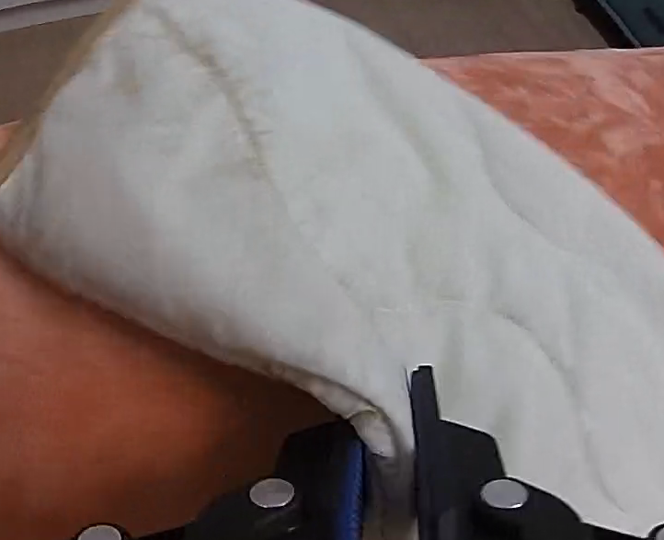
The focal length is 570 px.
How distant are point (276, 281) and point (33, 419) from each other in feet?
0.209

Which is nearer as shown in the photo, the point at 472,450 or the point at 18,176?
the point at 472,450

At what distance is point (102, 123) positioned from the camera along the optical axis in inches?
4.87

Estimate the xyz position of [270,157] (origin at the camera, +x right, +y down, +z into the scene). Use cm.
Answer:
(-1.5, -2.7, 13.6)

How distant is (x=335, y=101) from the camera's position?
155 millimetres

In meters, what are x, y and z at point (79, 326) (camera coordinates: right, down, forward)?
(-0.060, 0.014, 0.124)

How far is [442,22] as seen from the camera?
3.514ft

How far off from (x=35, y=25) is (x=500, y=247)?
2.678 feet

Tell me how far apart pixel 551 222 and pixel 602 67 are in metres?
0.192

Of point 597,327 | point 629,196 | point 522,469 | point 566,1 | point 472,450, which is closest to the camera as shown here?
point 472,450

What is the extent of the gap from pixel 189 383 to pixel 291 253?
0.132 feet

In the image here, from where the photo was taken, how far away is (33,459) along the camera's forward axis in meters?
0.107

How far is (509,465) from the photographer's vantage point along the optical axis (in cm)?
13.3

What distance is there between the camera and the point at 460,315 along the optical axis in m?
0.146

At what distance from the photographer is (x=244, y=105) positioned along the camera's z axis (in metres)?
0.139

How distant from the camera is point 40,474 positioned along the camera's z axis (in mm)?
106

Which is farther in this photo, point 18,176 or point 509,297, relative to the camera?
point 509,297

